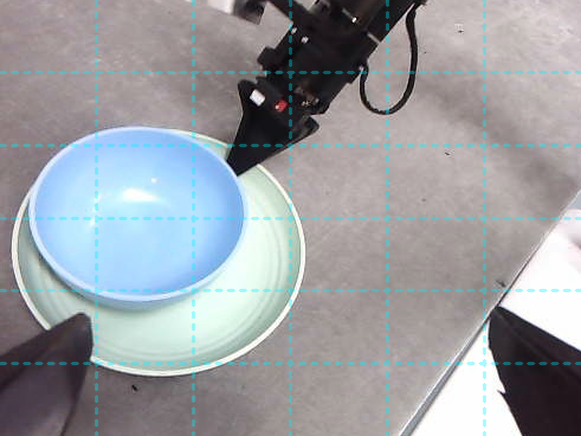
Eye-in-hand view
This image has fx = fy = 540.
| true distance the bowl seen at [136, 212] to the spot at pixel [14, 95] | 20.2 centimeters |
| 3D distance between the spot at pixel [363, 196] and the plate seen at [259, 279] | 14.7 centimeters |
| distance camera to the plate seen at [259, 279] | 43.2 centimeters |
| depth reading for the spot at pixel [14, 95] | 51.9 centimeters |
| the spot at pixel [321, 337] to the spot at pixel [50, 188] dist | 22.6 centimeters |
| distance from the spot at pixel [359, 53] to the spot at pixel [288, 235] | 16.1 centimeters |
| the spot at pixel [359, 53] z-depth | 39.5 centimeters |
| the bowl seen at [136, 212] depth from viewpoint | 43.4 centimeters |
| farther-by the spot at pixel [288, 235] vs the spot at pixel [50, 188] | 8.2 centimeters |
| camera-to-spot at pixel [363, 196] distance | 51.9 centimeters |
